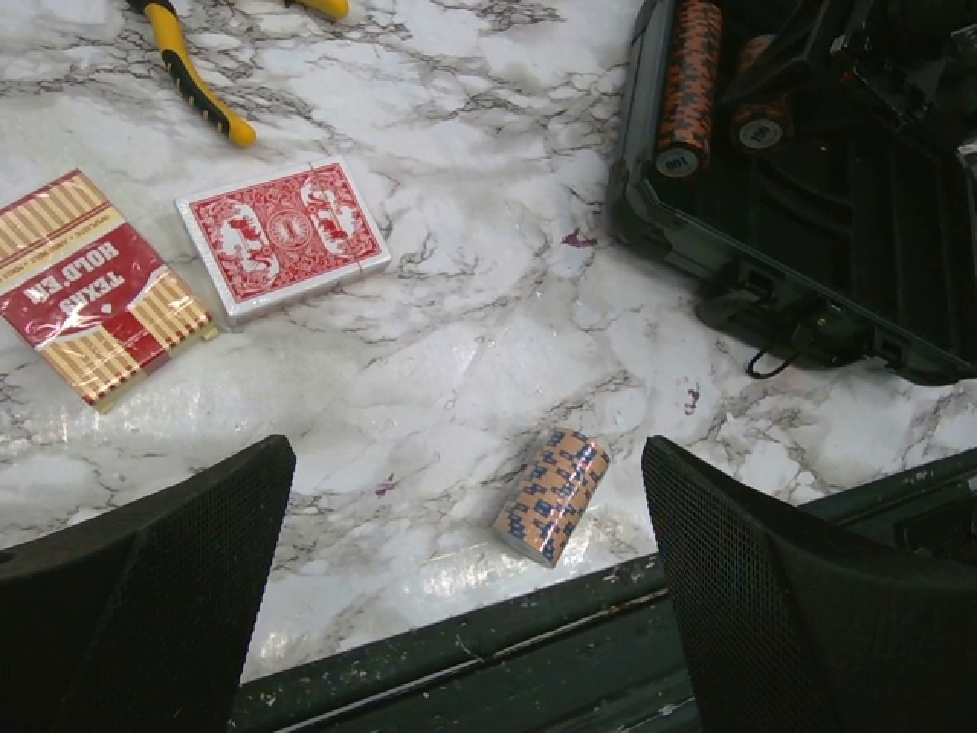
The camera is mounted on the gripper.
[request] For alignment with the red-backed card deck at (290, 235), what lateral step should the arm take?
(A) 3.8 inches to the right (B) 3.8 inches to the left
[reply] B
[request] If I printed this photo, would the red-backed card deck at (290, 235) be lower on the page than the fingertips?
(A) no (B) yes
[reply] A
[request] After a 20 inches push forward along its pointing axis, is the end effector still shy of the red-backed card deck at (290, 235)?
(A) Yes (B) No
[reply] B
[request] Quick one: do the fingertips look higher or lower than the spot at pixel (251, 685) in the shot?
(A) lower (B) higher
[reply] B
